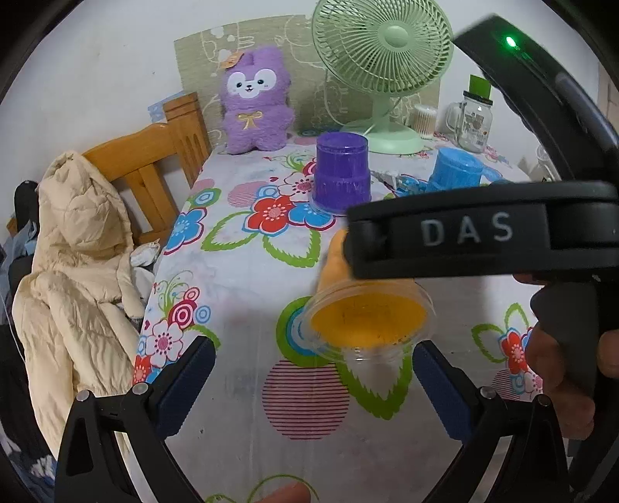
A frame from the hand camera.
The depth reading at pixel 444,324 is seventeen centimetres.
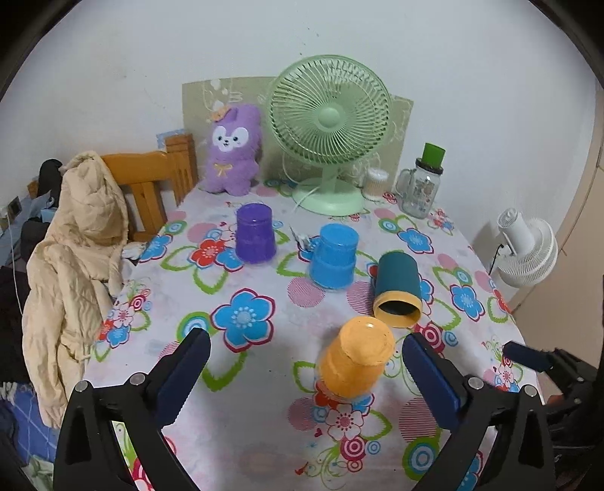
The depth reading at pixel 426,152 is forty-four centimetres.
